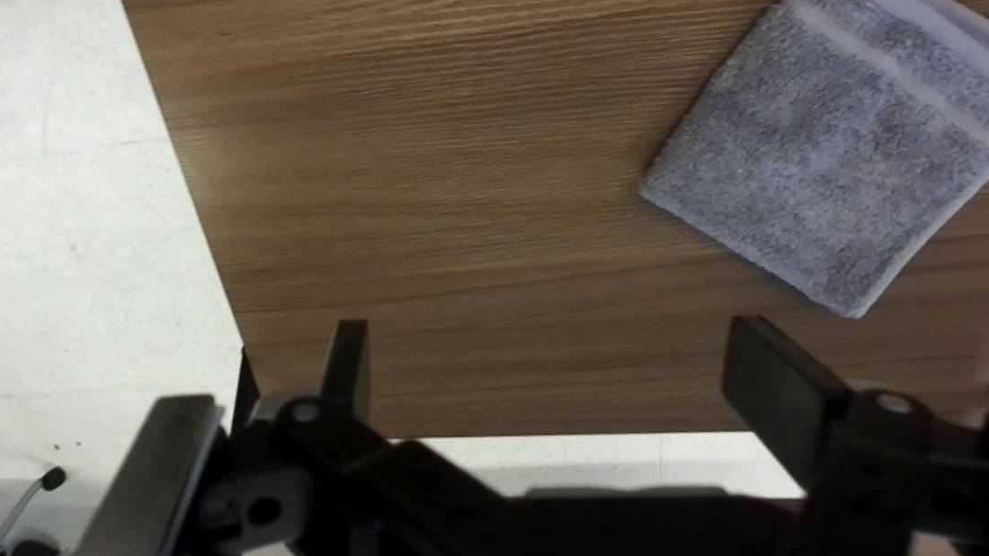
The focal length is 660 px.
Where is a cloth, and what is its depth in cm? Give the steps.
Location: (827, 152)
Opposite edges: (732, 52), (964, 205)
Size in the image = sqrt((964 - 732)^2 + (205 - 52)^2) = 278 px
True size: about 18.1 cm
Depth = focal length * true size / size in the image = 660 * 18.1 / 278 = 43.0 cm
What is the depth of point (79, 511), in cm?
202.2
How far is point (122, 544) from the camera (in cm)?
8.3
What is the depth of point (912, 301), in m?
0.481
